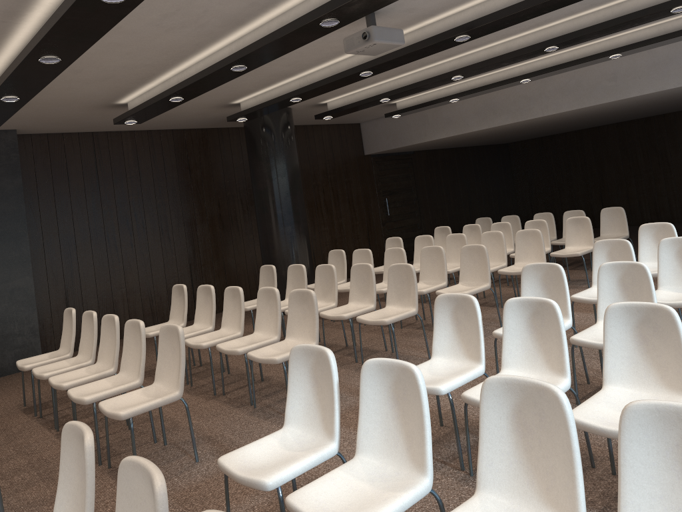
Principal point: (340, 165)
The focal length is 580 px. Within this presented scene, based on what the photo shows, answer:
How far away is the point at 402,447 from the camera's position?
250cm

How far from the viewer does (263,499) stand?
332 centimetres

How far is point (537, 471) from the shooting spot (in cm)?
206

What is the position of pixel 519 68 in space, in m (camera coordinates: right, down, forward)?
(2.59, -1.41, 8.45)

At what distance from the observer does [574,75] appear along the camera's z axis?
29.3ft

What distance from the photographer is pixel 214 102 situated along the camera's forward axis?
794 cm

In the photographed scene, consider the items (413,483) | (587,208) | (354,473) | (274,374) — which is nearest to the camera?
(413,483)

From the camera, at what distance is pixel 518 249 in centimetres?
751

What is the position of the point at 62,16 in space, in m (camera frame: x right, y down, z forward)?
(-1.64, -0.88, 3.44)

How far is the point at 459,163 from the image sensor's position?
1462 centimetres

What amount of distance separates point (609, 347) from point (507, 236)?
6.15 meters

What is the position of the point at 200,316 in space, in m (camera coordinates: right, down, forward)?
(-1.54, 1.66, 6.43)

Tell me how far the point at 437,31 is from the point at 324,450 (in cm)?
394

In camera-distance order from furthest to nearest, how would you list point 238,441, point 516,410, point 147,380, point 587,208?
point 587,208, point 147,380, point 238,441, point 516,410

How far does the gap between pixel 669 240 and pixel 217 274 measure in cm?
705

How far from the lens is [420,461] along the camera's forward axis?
238 cm

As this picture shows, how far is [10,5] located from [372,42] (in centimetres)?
257

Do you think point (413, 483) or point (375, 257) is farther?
point (375, 257)

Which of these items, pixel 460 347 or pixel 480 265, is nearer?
pixel 460 347

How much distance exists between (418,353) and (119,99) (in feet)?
14.6

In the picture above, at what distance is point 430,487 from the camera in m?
2.32

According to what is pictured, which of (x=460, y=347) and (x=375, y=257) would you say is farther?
(x=375, y=257)

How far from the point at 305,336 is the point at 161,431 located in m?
1.35
